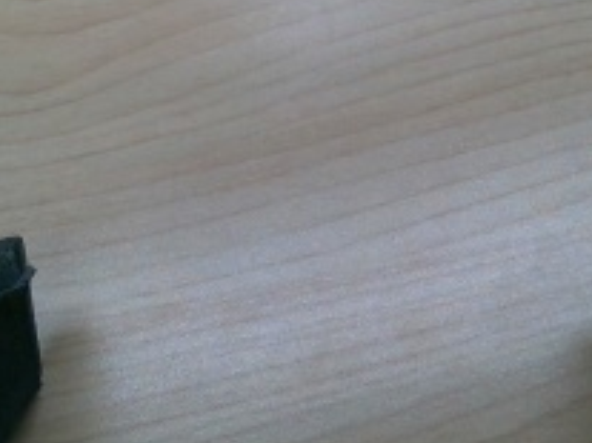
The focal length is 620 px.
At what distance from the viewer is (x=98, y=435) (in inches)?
3.69

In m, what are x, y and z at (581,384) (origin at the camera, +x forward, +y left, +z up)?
(0.098, -0.045, -0.026)

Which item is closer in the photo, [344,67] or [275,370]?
[275,370]

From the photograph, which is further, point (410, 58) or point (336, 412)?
point (410, 58)

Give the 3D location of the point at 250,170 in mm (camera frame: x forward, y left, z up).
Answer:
(114, 8, 9)

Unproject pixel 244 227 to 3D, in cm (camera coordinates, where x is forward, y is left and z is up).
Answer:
(10.9, 0.9, -0.1)

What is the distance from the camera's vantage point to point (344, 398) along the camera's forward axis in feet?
0.318

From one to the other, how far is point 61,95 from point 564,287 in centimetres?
9.9

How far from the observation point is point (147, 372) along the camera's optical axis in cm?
9.8

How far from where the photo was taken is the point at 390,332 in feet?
0.333

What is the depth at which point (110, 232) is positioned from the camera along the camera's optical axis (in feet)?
0.356

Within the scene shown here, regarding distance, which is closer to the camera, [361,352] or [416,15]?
[361,352]

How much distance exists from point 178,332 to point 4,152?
0.161 feet

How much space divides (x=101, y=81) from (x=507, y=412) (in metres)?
0.095

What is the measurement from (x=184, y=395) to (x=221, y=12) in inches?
3.10

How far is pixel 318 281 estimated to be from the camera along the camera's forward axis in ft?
0.346

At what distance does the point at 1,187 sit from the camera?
0.112m

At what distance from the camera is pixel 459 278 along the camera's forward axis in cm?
10.6

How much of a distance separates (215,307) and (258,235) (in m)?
0.015

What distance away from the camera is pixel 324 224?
4.33 inches

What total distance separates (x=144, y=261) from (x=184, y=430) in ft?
0.097
